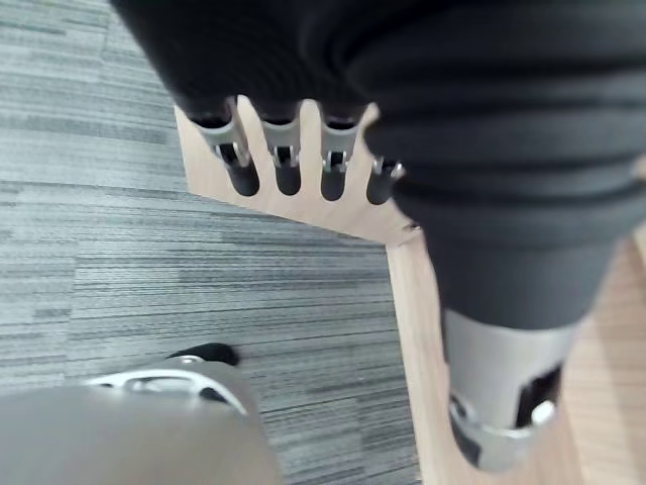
Compute the depth of point [84, 279] in camera coordinates. (in millimeters)

475mm from the camera.

How far apart, point to point, are point [340, 395] and point [84, 279]? (in millimeters)

467mm or so.

Depth estimate for point [46, 460], please. (in millimeters)

Roughly 100mm.

What is the depth value of point [120, 115]? (in millimeters)

565mm or so.

